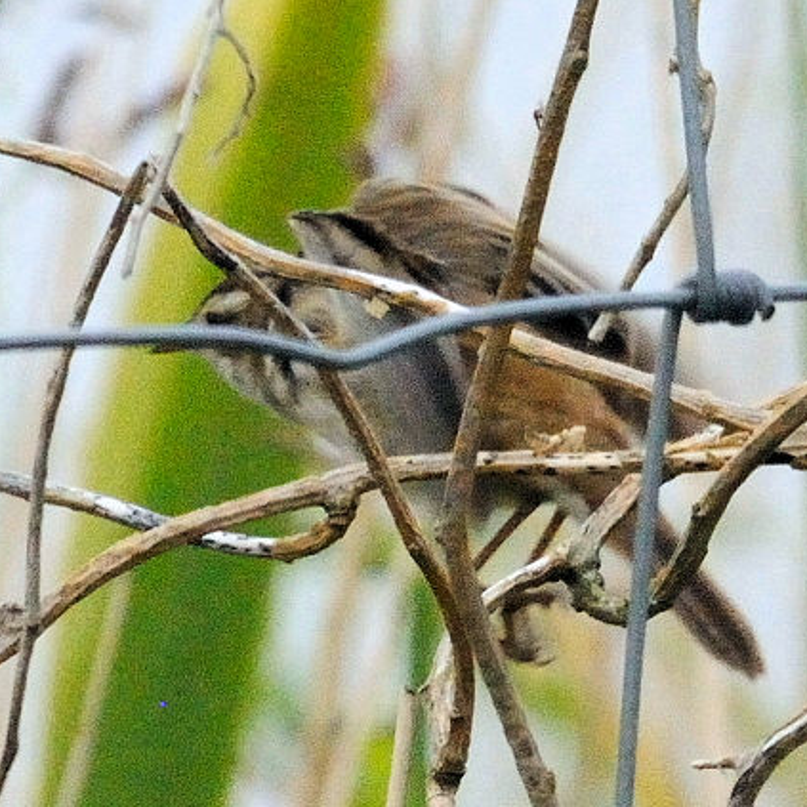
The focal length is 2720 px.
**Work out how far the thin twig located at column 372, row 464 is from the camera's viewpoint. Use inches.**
22.0

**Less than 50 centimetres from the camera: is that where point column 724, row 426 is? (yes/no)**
no

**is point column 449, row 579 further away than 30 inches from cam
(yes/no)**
no

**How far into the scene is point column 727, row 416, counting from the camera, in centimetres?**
61.9

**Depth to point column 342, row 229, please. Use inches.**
32.4

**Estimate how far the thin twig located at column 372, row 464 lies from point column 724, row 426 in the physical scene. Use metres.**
0.105

